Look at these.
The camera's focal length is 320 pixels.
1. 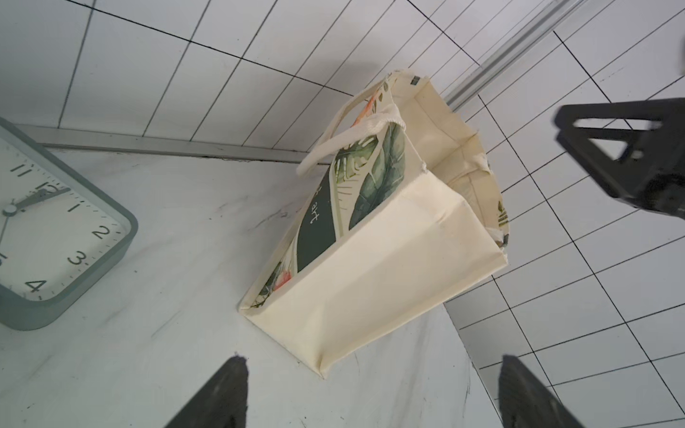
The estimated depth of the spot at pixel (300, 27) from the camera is 371 millimetres.
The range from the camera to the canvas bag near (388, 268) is 317 millimetres.
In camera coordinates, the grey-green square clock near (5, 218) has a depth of 256 millimetres.
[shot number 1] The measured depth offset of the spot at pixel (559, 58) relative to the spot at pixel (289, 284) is 200 millimetres.
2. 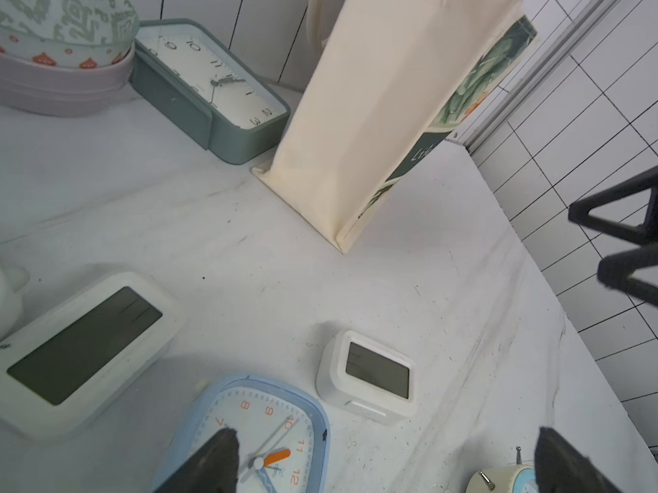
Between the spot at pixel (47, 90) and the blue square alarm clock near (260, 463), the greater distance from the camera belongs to the spot at pixel (47, 90).
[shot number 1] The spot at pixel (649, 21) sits 455 millimetres from the camera.
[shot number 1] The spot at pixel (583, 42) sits 515 millimetres from the camera.
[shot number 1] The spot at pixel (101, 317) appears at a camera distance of 295 millimetres.
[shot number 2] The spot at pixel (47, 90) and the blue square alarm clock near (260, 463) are 276 millimetres apart.
